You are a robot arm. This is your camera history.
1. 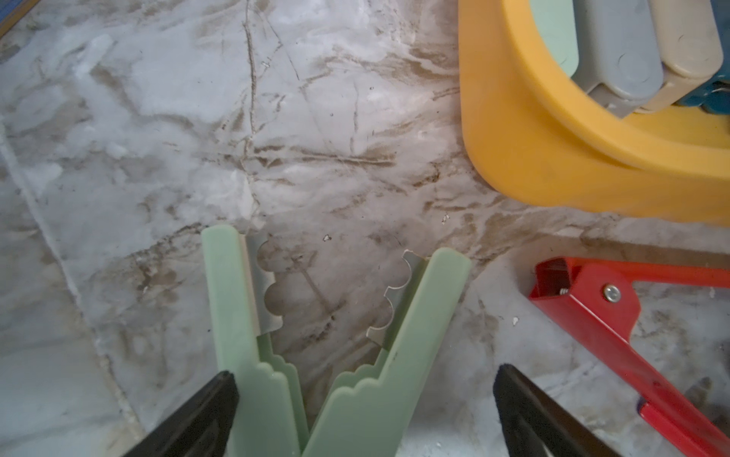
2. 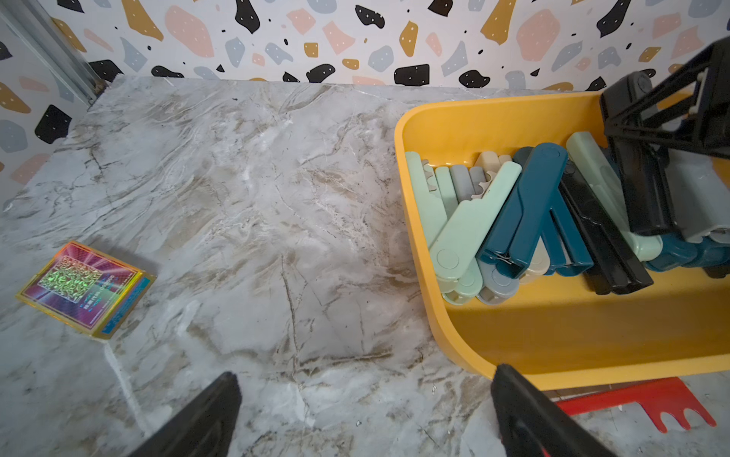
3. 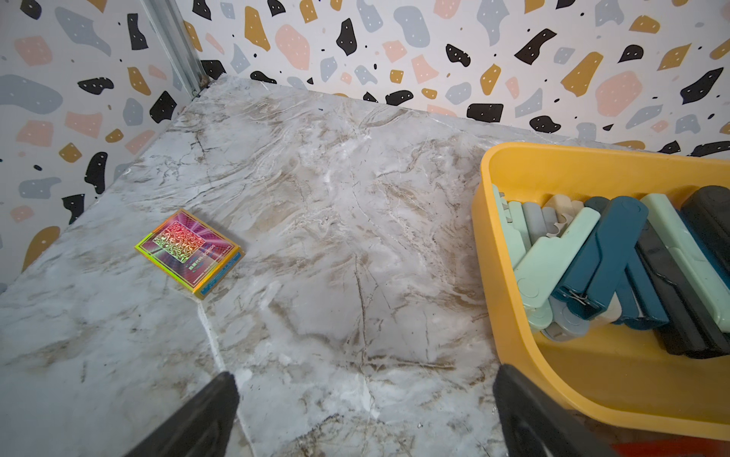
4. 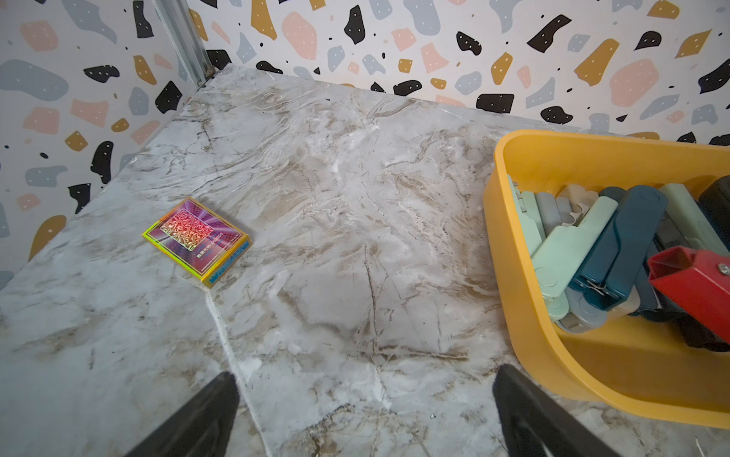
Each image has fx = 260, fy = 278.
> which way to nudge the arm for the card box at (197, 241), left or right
left
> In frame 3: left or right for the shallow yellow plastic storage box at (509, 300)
right
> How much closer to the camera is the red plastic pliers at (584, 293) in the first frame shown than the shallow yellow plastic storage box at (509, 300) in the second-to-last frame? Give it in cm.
8.1 centimeters
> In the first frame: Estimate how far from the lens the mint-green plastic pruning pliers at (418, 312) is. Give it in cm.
10.3 centimeters
